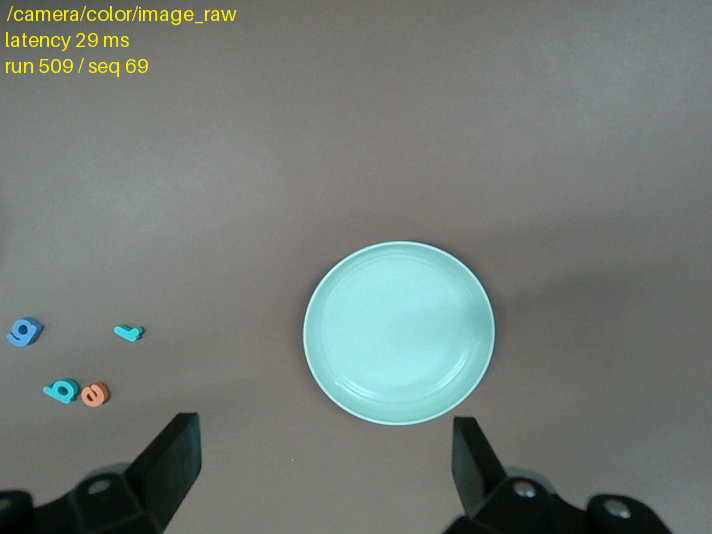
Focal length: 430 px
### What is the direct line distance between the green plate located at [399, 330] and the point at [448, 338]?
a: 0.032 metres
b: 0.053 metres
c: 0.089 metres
b: 0.053 metres

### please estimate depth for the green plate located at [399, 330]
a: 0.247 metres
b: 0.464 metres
b: 0.464 metres

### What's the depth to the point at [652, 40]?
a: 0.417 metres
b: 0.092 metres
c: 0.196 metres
a: 0.417 metres

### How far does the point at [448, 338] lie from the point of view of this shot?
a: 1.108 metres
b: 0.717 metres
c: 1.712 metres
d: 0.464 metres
d: 0.464 metres

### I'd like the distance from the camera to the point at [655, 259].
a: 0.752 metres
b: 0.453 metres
b: 0.453 metres

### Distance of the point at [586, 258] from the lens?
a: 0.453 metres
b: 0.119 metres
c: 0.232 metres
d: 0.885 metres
a: 0.453 metres

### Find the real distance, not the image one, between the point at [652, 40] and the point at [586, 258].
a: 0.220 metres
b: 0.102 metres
a: 0.220 metres

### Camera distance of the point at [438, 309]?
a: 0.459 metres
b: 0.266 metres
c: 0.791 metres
a: 0.459 metres

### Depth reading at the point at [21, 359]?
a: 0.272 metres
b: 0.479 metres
b: 0.479 metres

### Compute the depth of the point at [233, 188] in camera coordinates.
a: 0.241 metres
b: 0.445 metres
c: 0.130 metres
b: 0.445 metres

